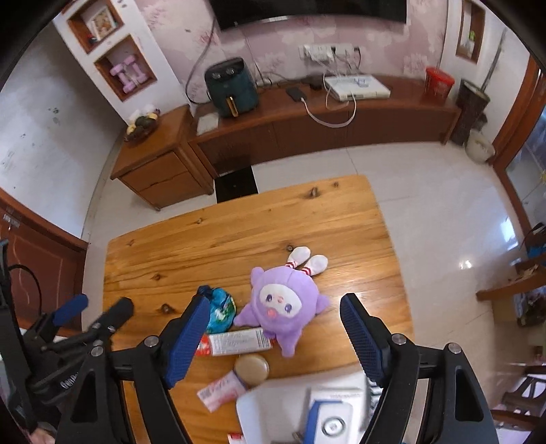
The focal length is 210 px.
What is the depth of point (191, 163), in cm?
99.6
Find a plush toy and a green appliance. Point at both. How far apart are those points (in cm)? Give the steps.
Plush toy: at (285, 296), depth ~ 25.5 cm
Green appliance: at (230, 84), depth ~ 77.8 cm
Difference across the image ~ 84.1 cm
Depth difference = 77.8 - 25.5 = 52.3 cm
Distance = sqrt(difference across the image**2 + depth difference**2) = sqrt(84.1**2 + 52.3**2) = 99.0 cm
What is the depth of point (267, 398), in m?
0.22
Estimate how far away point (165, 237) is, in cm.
40.5
